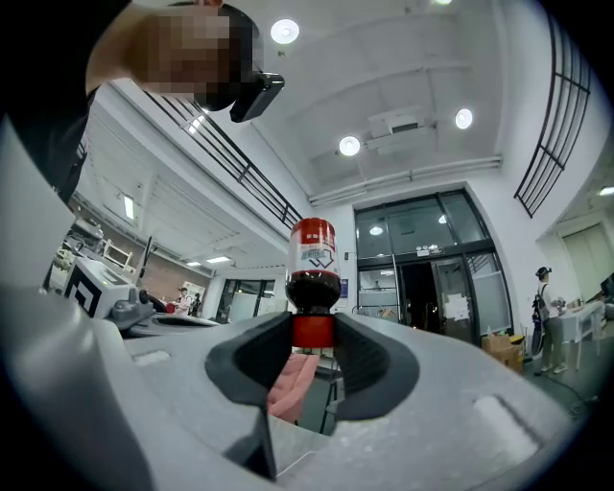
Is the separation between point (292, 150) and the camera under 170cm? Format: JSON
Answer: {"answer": false}
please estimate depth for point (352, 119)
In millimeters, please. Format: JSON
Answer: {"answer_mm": 3378}
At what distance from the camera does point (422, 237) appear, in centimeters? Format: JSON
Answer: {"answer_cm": 335.7}
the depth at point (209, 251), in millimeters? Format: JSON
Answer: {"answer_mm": 3926}
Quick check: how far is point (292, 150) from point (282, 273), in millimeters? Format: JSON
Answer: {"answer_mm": 3885}
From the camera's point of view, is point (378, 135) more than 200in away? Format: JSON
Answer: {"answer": false}
